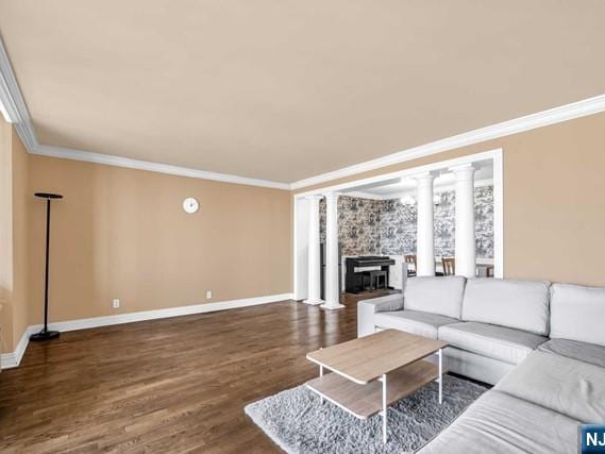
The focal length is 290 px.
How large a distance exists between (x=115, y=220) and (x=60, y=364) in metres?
2.08

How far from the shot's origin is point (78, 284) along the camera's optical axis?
408cm

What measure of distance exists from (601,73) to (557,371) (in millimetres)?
2152

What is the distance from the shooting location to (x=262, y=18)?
1.63m

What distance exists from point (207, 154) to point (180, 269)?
1998 millimetres

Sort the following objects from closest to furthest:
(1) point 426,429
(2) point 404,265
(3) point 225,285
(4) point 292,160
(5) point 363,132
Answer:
(1) point 426,429
(5) point 363,132
(4) point 292,160
(3) point 225,285
(2) point 404,265

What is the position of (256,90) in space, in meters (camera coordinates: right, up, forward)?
(-0.38, 1.12, 2.42)

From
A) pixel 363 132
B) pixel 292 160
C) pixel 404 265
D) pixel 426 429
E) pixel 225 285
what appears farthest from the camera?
pixel 404 265

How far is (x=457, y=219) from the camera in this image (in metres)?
3.55

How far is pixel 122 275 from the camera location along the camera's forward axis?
14.4ft

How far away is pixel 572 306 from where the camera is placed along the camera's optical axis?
92.5 inches

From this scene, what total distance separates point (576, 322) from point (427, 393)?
1.30 meters

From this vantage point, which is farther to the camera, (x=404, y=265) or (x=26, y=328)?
(x=404, y=265)

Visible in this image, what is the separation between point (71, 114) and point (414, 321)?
3.91 metres

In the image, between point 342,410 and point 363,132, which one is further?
point 363,132

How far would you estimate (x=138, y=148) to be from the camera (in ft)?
12.9

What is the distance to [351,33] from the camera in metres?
1.74

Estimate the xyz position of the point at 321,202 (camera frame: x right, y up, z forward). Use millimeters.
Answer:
(460, 584, 7004)

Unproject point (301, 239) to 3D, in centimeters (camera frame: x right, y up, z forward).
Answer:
(-2, -27, 628)

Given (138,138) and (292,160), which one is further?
(292,160)

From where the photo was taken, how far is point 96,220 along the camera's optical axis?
13.9 feet

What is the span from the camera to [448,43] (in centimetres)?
181

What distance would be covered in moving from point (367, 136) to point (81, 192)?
3981 mm
